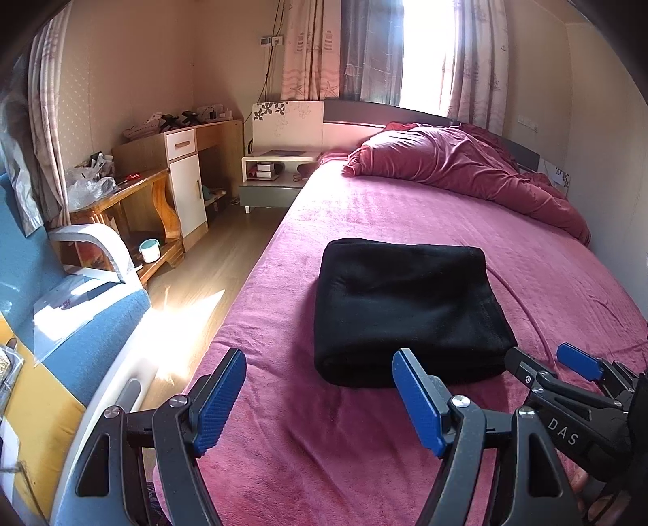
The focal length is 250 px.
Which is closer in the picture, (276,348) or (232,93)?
(276,348)

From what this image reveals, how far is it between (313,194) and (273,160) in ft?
3.18

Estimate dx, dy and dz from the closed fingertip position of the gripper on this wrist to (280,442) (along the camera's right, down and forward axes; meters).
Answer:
(-0.040, 0.135, 0.092)

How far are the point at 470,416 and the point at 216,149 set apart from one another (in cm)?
233.9

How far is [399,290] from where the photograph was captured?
321 millimetres

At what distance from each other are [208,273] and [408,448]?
4.036 feet

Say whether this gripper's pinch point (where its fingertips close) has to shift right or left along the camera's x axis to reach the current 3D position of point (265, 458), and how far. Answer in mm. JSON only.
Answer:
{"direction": "left", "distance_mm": 56}

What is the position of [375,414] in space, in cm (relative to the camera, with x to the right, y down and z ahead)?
(6.4, 15.0, 25.0)

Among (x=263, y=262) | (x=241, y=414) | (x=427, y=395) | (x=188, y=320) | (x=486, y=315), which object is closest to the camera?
(x=427, y=395)

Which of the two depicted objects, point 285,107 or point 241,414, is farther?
point 285,107

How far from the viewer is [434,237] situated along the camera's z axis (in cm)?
58.9

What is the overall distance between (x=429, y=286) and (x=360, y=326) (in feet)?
0.43

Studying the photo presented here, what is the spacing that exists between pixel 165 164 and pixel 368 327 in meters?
1.34

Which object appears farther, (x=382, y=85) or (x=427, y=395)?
(x=382, y=85)

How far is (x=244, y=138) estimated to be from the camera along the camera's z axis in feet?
5.87

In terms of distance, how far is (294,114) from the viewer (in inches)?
59.44

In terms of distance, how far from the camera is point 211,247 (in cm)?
141.6

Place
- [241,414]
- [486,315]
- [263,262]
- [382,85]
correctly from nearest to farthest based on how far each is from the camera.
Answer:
[241,414], [486,315], [263,262], [382,85]

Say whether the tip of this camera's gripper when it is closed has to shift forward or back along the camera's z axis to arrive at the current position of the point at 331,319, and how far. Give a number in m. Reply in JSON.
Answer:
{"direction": "forward", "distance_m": 0.149}

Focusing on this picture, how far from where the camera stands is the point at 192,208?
1.34 metres

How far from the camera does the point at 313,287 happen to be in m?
0.43

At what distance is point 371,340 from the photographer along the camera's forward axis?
24.7 cm

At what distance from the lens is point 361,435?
23.0 centimetres

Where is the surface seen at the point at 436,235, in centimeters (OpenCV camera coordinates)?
(31.0, -12.4, 59.4)

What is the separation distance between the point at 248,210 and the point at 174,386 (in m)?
1.44

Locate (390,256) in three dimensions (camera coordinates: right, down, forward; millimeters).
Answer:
(103, -38, 348)

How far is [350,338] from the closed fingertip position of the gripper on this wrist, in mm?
126
